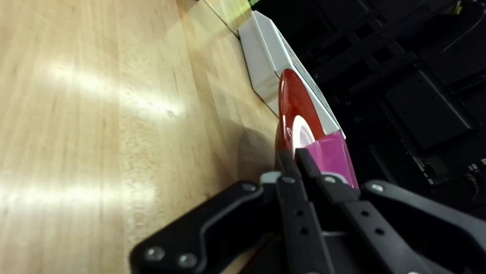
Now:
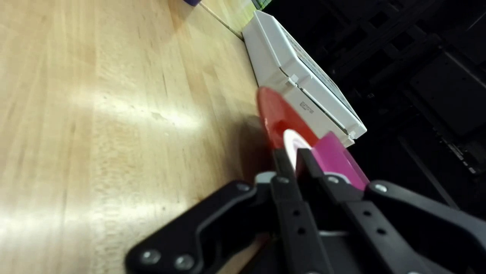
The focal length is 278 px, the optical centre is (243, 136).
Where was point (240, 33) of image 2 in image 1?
[237, 31]
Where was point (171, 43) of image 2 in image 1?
[179, 40]
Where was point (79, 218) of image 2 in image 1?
[114, 209]
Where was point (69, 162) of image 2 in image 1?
[103, 156]
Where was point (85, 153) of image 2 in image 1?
[115, 147]
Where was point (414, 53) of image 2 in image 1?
[392, 67]
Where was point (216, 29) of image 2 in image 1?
[216, 26]
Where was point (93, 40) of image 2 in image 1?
[115, 33]
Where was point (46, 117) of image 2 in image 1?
[82, 111]
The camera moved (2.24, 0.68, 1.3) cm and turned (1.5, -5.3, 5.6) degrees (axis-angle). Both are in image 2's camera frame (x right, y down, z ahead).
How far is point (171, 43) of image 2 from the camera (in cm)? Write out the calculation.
In image 1: (179, 40)
Lens distortion: small
Without the rotation = (179, 40) rotated by (-1.5, 5.3, -5.6) degrees = (198, 55)
Disparity in x = 198 - 171 = 27 px
Pixels from centre = 198 - 243 = -45 px
Depth = (focal length · move right - pixels from centre · move ahead) / disparity = (278 · 2.24 - (-45) · 1.3) / 27 = (622.72 - (-58.5)) / 27 = 681.22 / 27 = 25.2 cm
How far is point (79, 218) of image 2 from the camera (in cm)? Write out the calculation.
In image 1: (114, 209)
Lens distortion: small
Without the rotation = (114, 209) rotated by (-1.5, 5.3, -5.6) degrees = (151, 225)
Disparity in x = 151 - 79 = 72 px
Pixels from centre = 151 - 243 = -92 px
Depth = (focal length · move right - pixels from centre · move ahead) / disparity = (278 · 2.24 - (-92) · 1.3) / 72 = (622.72 - (-119.6)) / 72 = 742.32 / 72 = 10.3 cm
